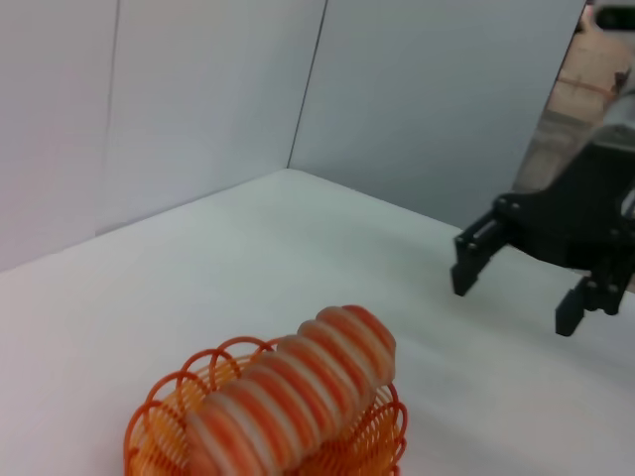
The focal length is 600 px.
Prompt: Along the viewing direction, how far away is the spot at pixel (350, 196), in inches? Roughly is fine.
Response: Depth: 33 in.

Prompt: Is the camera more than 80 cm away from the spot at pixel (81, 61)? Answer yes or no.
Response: No.

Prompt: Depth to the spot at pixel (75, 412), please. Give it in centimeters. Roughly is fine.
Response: About 37 cm from the camera.

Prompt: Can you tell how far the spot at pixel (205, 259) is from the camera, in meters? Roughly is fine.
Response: 0.57 m from the camera.

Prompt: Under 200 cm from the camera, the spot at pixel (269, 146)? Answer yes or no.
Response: Yes.

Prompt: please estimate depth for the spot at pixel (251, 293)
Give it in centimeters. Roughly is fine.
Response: About 54 cm.

